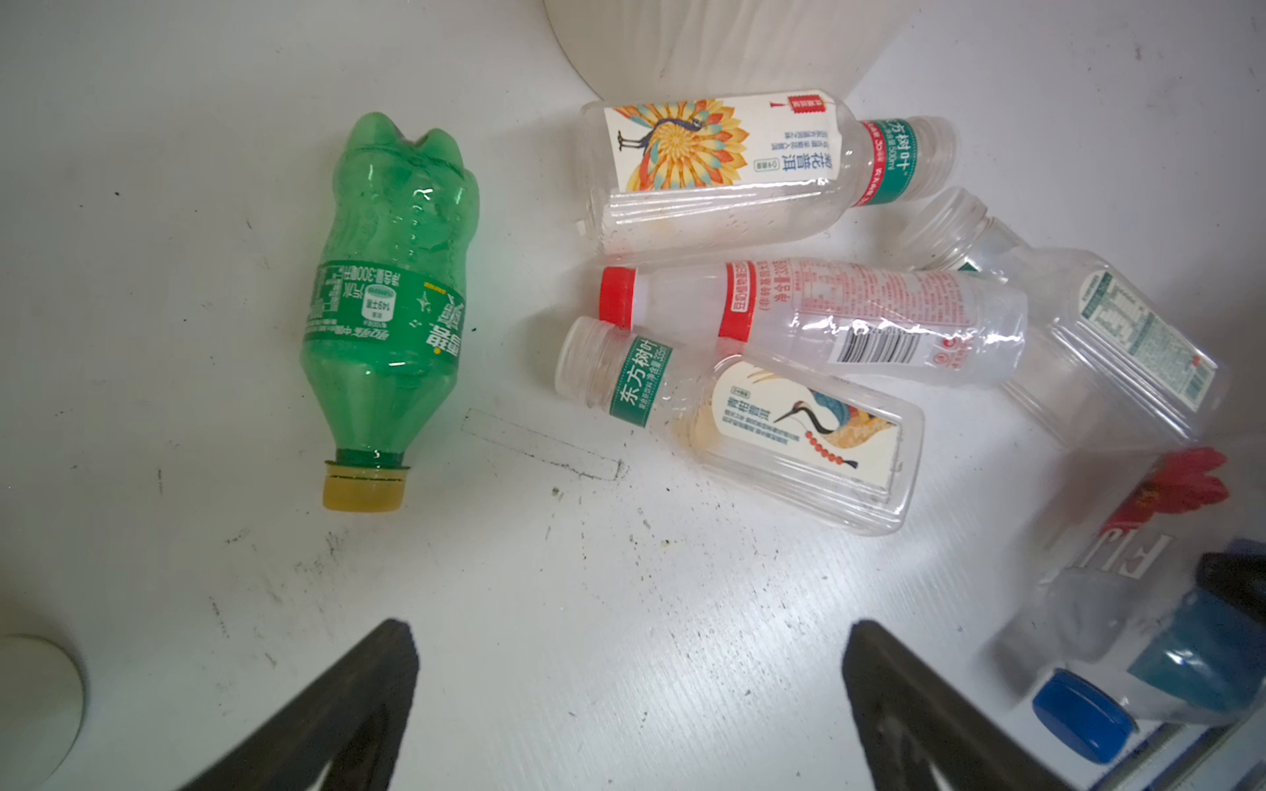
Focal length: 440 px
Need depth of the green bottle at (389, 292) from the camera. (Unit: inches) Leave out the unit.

7.0

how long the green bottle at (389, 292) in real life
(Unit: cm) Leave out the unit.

15.2

